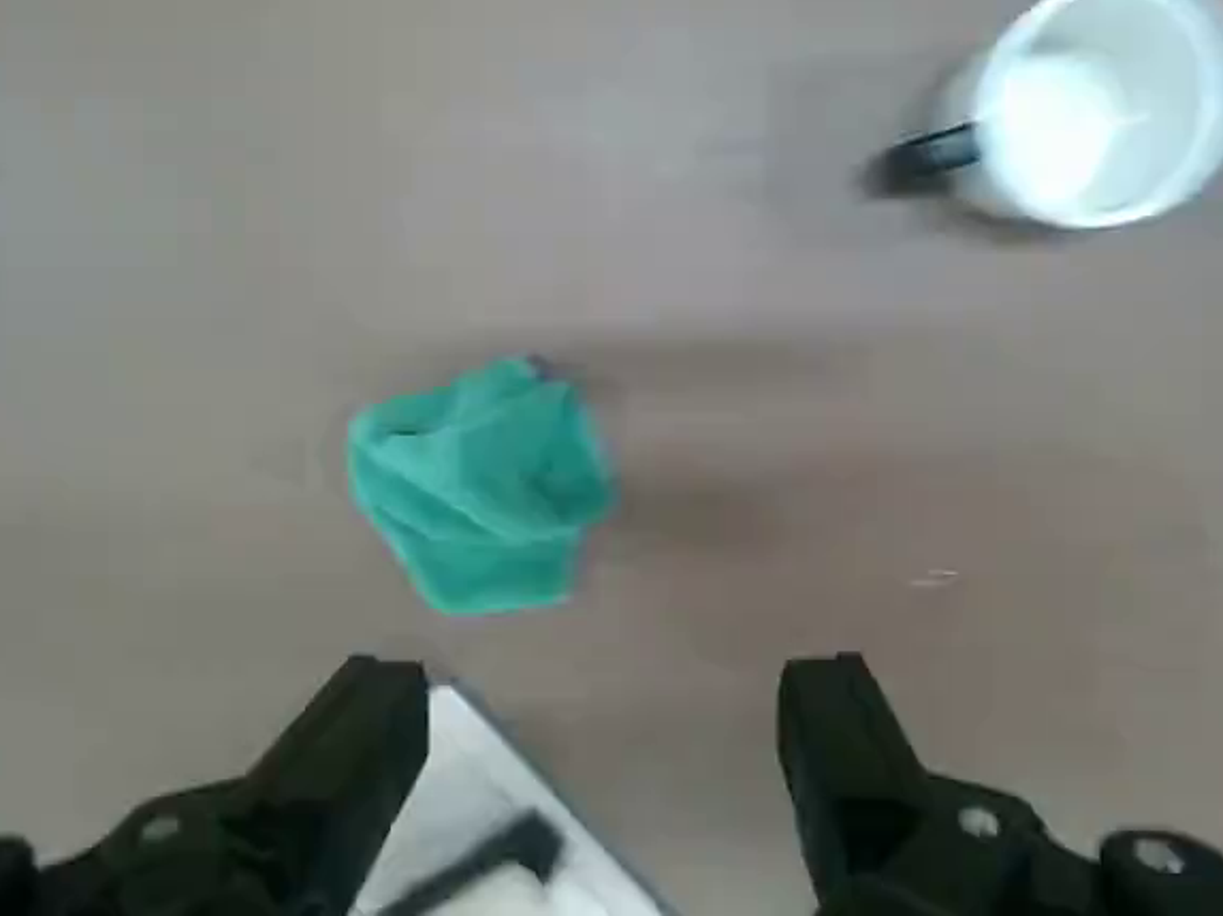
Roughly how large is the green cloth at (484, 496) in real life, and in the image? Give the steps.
True span ≈ 12.5 cm
Endpoints: (382, 533), (603, 454)
Span in the image = √((603 - 382)² + (533 - 454)²) = 235 px
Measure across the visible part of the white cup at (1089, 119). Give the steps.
True span ≈ 9.7 cm
Endpoints: (1008, 31), (1170, 206)
Span in the image = √((1170 - 1008)² + (206 - 31)²) = 238 px
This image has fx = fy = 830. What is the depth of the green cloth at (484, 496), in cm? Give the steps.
Distance = focal length × true span / span in the image = 830 × 12.5 / 235 = 44.1 cm
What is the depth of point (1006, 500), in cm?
44.7
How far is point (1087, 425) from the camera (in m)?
0.44
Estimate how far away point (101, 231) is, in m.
0.43
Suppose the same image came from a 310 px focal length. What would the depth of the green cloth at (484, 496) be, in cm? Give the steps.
Distance = focal length × true span / span in the image = 310 × 12.5 / 235 = 16.5 cm
